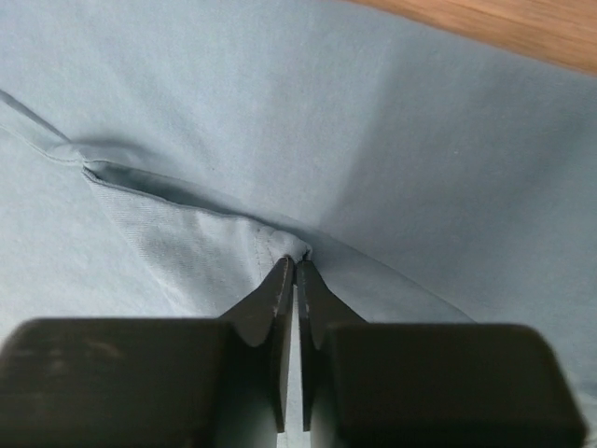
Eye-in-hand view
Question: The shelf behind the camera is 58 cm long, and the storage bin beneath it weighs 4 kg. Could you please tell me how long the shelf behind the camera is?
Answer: The shelf behind the camera is 58 cm long.

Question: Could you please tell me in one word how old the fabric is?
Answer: Unknown

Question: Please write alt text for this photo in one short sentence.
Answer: A dark two-fingered gripper pinches a fold of grey-blue fabric near a wooden surface.

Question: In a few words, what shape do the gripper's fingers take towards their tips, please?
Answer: Tapered, narrowing to a point

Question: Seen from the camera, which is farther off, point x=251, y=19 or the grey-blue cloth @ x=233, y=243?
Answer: Of the pair point x=251, y=19 and the grey-blue cloth @ x=233, y=243, the one farther out is the grey-blue cloth @ x=233, y=243.

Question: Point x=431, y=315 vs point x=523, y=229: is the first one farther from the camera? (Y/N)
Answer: Y

